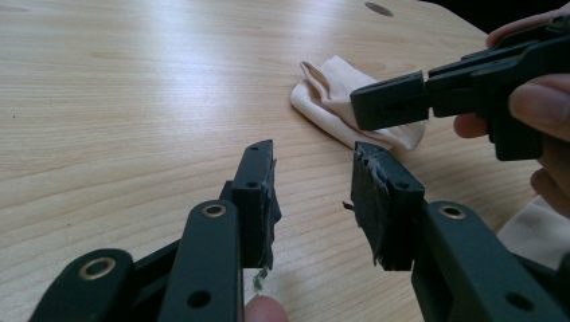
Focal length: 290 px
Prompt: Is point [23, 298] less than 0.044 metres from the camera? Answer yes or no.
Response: no

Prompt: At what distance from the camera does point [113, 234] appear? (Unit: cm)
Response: 11 centimetres

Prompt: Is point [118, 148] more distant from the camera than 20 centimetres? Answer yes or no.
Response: no

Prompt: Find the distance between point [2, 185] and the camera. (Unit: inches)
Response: 4 inches

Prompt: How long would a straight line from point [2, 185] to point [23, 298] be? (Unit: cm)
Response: 5 centimetres

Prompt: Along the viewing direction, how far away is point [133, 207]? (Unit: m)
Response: 0.12 metres

